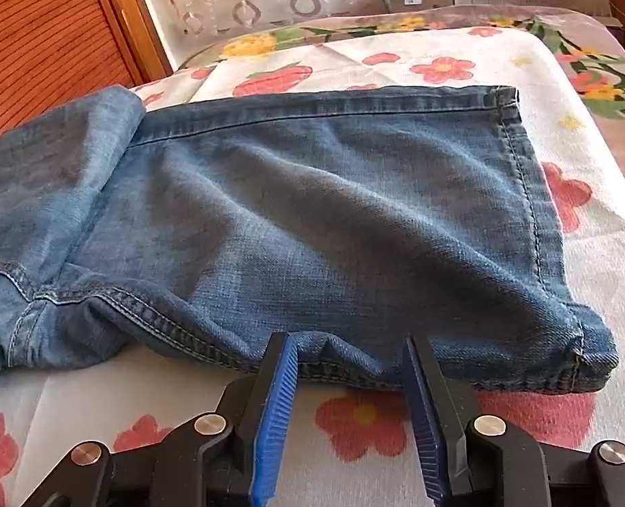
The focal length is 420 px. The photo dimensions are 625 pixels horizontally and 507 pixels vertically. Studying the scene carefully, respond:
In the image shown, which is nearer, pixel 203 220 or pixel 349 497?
pixel 349 497

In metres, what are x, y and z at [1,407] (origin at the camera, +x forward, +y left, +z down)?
(0.223, 0.217, 0.106)

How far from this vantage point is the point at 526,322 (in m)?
0.142

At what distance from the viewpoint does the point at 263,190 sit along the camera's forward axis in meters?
0.279

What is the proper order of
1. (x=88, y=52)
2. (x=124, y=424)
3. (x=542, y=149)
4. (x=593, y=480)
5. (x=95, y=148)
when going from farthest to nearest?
(x=88, y=52) → (x=95, y=148) → (x=542, y=149) → (x=124, y=424) → (x=593, y=480)

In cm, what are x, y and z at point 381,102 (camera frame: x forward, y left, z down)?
(30.5, -5.1, -11.4)

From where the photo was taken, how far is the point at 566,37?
99.6cm

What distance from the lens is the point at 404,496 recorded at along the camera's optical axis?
5.54 inches

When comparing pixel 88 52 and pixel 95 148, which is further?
pixel 88 52

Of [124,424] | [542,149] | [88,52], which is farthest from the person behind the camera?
[88,52]

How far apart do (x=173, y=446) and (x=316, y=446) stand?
105 millimetres

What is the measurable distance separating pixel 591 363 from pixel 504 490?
0.090m

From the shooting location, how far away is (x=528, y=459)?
0.211ft

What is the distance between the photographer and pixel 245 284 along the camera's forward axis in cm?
21.5

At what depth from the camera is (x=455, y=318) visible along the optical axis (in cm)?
16.8

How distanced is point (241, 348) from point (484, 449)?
0.132 m

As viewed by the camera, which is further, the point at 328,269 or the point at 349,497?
the point at 328,269

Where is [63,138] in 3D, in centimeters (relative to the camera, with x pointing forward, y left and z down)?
(35.9, 24.6, -11.1)

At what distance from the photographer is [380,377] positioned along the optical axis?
0.161 m

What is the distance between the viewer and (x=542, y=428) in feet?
0.466

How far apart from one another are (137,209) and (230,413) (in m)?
0.256

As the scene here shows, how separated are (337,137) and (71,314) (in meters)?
0.218

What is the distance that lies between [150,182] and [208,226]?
0.348ft
